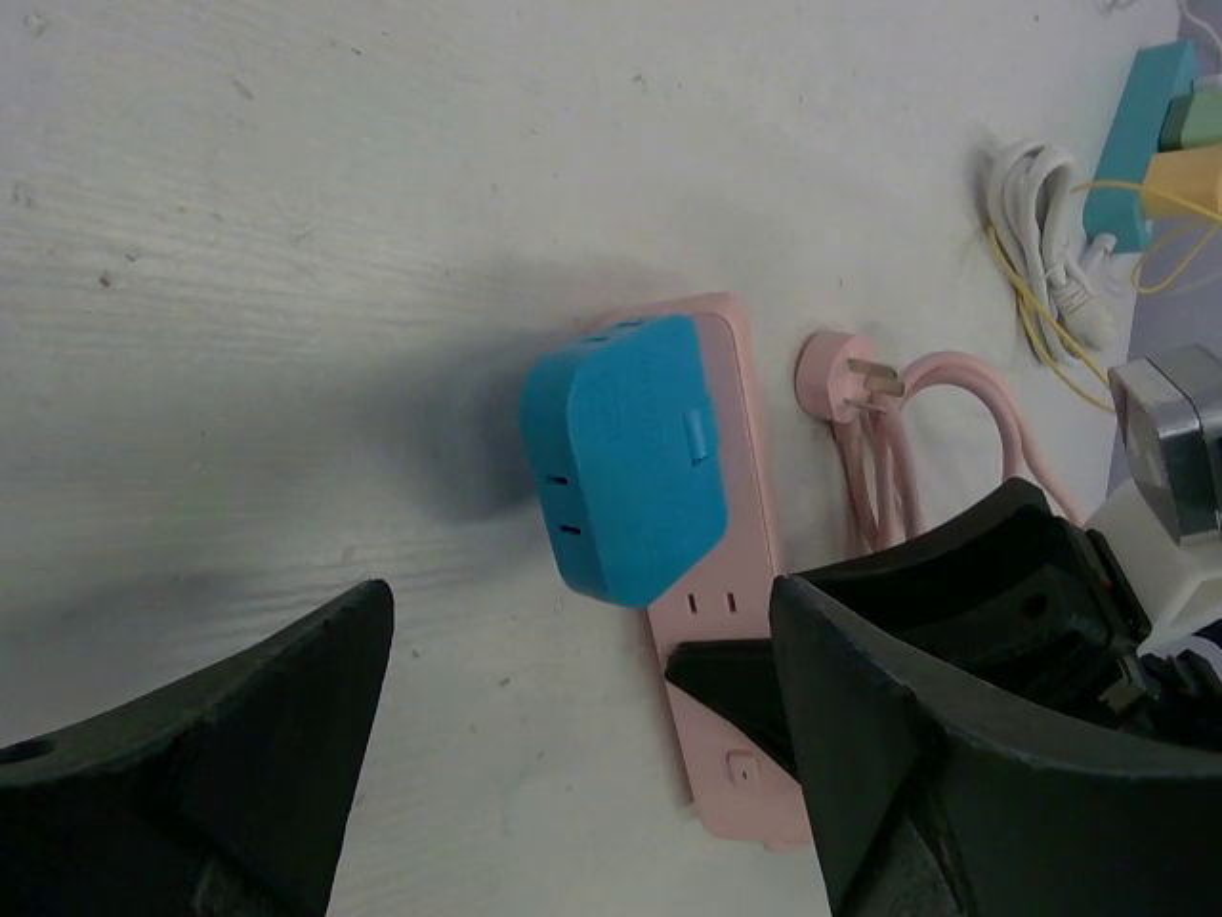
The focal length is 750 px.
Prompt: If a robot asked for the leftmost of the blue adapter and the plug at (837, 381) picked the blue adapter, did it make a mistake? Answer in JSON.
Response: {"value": "no"}

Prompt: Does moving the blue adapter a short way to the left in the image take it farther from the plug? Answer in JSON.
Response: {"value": "yes"}

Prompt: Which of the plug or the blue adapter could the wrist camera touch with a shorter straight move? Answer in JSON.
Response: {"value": "the blue adapter"}

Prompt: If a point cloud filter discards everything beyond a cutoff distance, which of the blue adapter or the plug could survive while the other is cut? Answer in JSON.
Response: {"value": "the blue adapter"}

